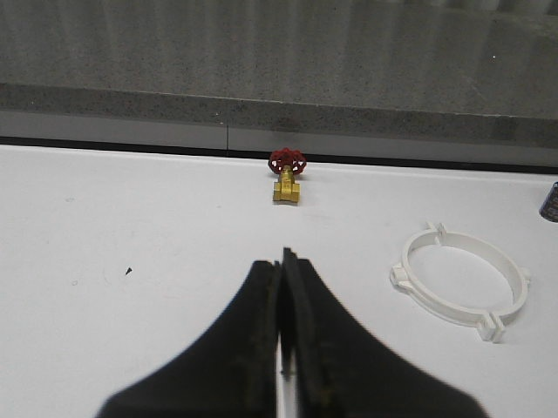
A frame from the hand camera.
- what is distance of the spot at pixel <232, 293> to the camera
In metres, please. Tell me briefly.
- The depth of the spot at pixel <232, 293> is 0.437 m.
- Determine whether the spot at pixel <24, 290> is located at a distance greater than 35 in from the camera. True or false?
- False.
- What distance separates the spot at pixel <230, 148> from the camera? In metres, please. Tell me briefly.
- The depth of the spot at pixel <230, 148> is 0.634 m.
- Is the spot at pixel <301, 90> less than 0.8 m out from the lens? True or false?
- True.
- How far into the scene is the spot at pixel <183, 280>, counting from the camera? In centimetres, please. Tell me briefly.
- Along the camera's viewing axis, the spot at pixel <183, 280> is 44.5 cm out.
